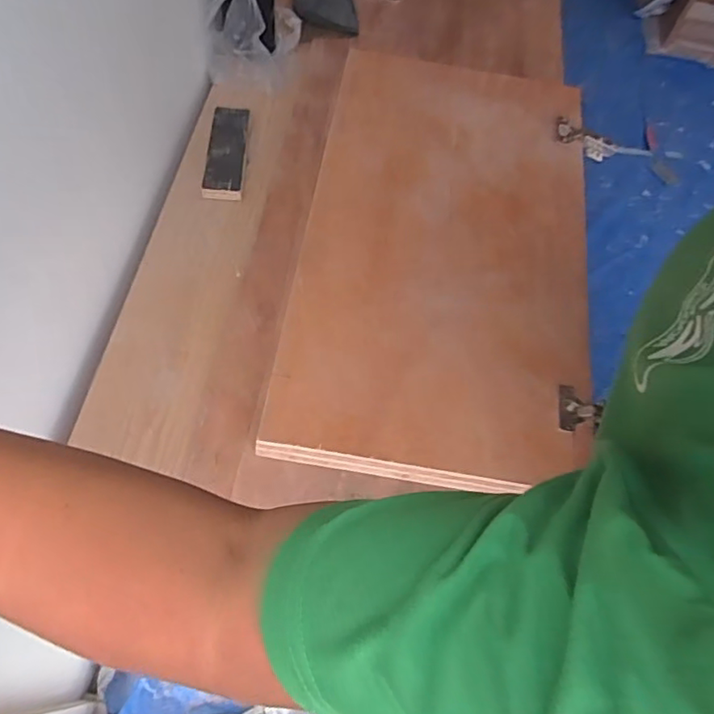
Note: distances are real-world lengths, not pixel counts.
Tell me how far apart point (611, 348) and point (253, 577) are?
148.3cm

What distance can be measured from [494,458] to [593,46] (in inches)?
75.32

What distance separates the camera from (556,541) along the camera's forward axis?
7.75 inches

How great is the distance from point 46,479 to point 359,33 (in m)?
1.02

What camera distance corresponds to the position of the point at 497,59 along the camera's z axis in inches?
41.43

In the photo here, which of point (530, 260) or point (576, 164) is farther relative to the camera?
point (576, 164)

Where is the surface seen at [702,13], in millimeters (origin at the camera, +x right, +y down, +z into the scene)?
(1238, -1232, 2077)

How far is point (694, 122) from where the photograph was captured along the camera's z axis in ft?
6.46

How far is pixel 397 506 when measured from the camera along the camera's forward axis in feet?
0.82

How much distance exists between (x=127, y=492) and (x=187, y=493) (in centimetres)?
2.9

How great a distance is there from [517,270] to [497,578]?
683 millimetres

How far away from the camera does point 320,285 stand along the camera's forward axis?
775 millimetres

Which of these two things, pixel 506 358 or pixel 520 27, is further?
pixel 520 27

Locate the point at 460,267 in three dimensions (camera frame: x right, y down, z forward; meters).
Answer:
(0.146, -0.126, 0.817)

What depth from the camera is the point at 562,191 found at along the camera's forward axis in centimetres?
88.9

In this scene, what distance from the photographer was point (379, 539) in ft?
0.77

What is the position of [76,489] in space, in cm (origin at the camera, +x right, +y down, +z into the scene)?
(-12.7, 6.0, 26.2)

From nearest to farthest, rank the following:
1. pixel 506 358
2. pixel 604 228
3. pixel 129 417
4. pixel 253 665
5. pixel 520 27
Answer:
pixel 253 665, pixel 129 417, pixel 506 358, pixel 520 27, pixel 604 228

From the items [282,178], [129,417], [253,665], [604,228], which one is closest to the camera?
[253,665]

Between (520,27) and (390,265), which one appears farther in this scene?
(520,27)

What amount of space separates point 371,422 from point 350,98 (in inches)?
22.08

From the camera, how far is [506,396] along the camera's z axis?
2.430 ft

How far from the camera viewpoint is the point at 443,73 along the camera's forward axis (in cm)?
100.1
